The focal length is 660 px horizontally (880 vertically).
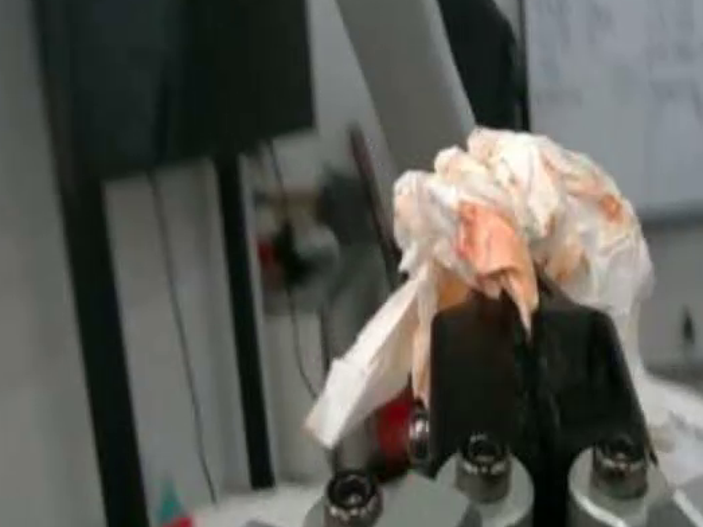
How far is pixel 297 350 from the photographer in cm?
185.1

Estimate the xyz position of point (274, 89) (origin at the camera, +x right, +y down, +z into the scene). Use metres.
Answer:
(-0.144, -0.257, 1.343)

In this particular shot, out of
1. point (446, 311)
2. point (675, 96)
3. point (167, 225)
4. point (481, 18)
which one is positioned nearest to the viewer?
point (446, 311)

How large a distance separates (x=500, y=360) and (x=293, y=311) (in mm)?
1765

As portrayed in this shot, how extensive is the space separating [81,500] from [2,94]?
427mm

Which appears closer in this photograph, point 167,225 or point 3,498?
point 3,498

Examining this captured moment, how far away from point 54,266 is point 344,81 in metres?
1.979

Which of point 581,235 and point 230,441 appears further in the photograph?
point 230,441

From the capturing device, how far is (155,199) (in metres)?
1.199

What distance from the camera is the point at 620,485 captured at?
0.282ft

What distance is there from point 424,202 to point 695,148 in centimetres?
271.2

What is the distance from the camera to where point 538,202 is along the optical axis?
132 millimetres

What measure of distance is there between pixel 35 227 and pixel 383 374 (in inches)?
35.72

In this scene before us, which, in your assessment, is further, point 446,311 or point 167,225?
point 167,225

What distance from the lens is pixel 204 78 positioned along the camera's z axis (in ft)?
3.530

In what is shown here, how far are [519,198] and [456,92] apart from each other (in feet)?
4.742

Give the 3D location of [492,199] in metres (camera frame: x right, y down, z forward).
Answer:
(0.029, -0.010, 0.132)

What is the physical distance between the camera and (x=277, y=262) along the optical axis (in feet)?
6.538

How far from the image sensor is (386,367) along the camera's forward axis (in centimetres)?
13.4

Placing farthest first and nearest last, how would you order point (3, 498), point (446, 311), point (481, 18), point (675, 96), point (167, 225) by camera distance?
point (675, 96), point (481, 18), point (167, 225), point (3, 498), point (446, 311)

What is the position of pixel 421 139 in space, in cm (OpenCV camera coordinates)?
(19.2, -24.9, 175.5)

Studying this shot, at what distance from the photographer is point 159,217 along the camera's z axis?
120.5 centimetres

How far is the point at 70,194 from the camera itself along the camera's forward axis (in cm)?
85.6
